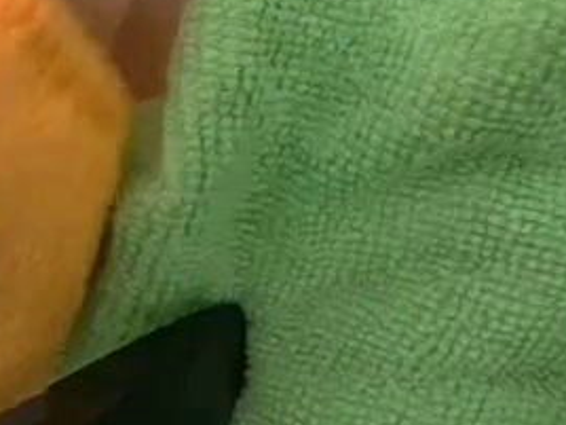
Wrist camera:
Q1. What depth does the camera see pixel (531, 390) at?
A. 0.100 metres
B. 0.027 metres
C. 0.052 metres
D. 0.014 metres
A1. A

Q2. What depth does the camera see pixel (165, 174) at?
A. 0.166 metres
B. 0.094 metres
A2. B

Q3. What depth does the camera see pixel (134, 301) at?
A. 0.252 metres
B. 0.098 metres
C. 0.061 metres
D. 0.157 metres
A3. B

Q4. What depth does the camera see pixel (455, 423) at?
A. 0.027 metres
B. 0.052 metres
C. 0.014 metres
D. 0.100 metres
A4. D

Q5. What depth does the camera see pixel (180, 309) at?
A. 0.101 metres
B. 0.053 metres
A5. A

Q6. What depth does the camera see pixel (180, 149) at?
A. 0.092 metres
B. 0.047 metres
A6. A

